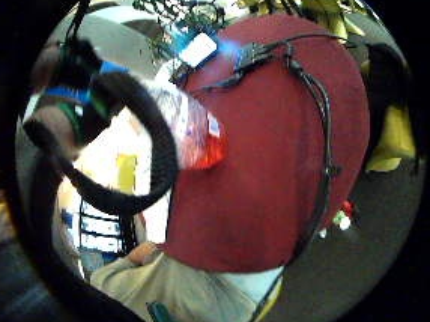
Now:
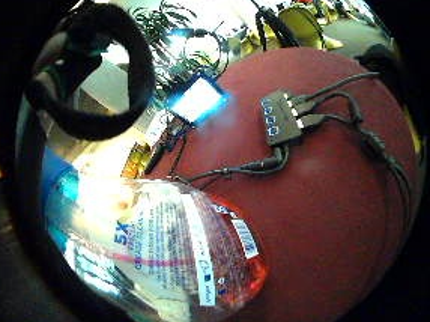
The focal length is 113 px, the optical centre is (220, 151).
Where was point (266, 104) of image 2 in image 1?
[240, 50]
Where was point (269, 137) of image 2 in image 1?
[234, 67]
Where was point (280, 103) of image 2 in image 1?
[248, 49]
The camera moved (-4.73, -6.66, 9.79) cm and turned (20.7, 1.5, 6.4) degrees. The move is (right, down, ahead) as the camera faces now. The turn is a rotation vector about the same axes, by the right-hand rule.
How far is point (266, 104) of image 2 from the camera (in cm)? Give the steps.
Same point in image 1: (240, 50)
Lens distortion: too large to triangulate
Depth ≈ 14.7 cm
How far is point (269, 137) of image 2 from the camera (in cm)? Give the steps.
Same point in image 1: (234, 67)
Lens distortion: too large to triangulate
Depth ≈ 11.9 cm
